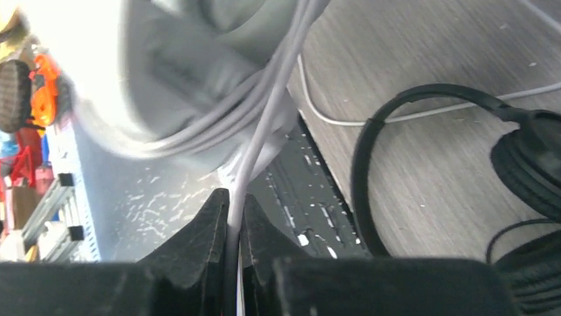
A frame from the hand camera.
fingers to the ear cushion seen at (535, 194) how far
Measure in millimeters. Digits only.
170
